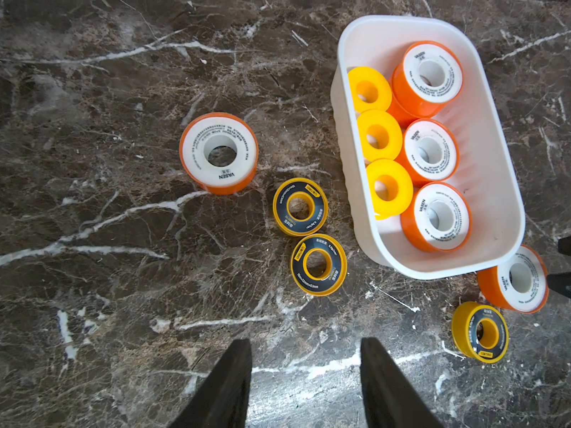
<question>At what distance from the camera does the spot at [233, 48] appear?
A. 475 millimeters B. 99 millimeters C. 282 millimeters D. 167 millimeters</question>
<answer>C. 282 millimeters</answer>
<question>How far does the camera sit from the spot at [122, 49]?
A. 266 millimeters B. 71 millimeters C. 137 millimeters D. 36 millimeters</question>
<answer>A. 266 millimeters</answer>
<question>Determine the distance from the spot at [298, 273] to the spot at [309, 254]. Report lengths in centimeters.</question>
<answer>2.0 centimeters.</answer>
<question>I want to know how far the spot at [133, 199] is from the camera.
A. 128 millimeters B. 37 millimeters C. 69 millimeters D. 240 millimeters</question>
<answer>D. 240 millimeters</answer>
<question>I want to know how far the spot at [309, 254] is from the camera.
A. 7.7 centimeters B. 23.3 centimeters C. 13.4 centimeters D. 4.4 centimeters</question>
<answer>B. 23.3 centimeters</answer>
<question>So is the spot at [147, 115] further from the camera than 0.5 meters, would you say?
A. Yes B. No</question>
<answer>B. No</answer>
